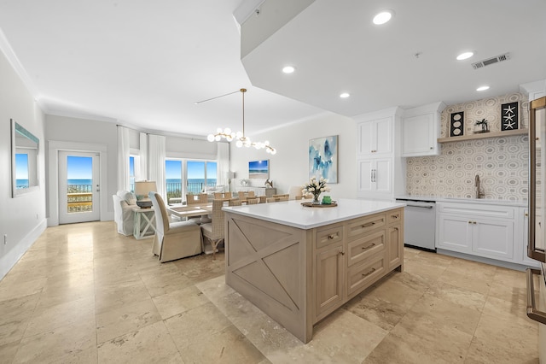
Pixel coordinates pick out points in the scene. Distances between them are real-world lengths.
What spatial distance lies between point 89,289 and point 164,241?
901 mm

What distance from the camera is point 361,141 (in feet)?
14.0

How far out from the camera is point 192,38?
2.53 meters

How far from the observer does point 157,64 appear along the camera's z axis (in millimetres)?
3141

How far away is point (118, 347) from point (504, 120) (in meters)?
5.00

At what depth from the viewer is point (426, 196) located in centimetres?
383

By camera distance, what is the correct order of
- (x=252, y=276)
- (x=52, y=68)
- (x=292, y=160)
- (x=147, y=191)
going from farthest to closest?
(x=292, y=160), (x=147, y=191), (x=52, y=68), (x=252, y=276)

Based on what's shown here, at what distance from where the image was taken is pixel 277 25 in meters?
1.81

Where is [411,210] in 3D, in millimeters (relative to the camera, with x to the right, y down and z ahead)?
(2260, 466, 3680)

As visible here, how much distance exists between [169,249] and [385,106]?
13.2ft

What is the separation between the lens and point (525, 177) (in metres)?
3.07

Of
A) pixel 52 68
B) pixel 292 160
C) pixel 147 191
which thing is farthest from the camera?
pixel 292 160

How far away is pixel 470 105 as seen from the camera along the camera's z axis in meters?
3.51

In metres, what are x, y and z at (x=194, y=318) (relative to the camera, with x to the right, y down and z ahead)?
(-0.66, 1.14, 1.89)

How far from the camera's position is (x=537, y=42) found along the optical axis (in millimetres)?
1998

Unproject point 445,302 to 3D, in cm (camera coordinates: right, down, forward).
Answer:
(163, 114, 213)

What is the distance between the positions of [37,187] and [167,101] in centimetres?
297

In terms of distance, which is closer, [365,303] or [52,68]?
[365,303]

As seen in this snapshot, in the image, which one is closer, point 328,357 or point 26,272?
point 328,357

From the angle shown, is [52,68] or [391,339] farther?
[52,68]

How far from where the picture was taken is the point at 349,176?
5074 millimetres

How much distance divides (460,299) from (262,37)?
307cm

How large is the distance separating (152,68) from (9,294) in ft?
10.0
